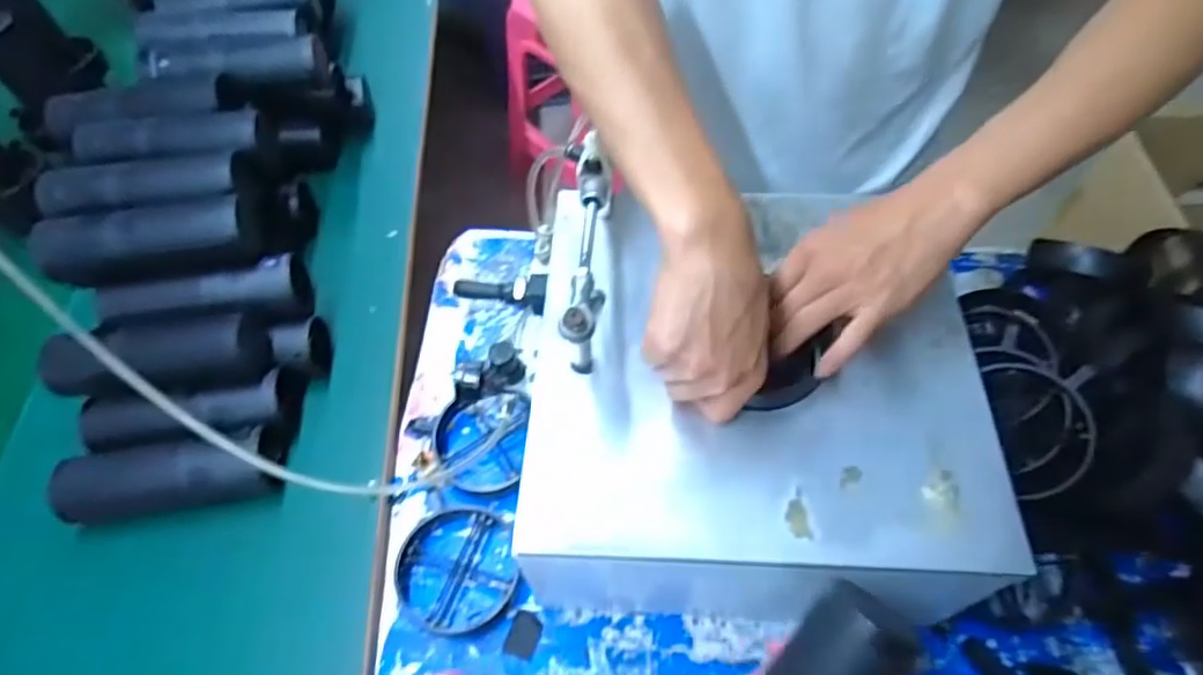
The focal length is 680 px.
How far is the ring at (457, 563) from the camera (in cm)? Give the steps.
Edge pixels: (457, 507), (457, 636)
Real size ≈ 10.4 cm
Apparent size = 636 − 507 = 129 px
Depth = focal length × real size ÷ apparent size = 680 × 10.4 ÷ 129 = 54.8 cm
